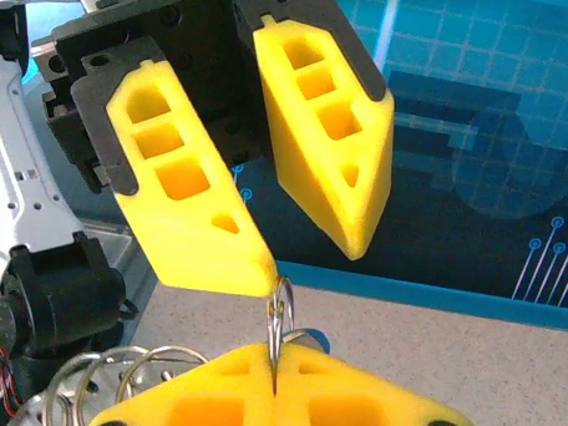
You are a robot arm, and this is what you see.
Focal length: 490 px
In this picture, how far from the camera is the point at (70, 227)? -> 386 millimeters
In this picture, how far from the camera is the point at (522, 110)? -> 644 millimeters
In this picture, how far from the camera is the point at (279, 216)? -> 714 millimeters
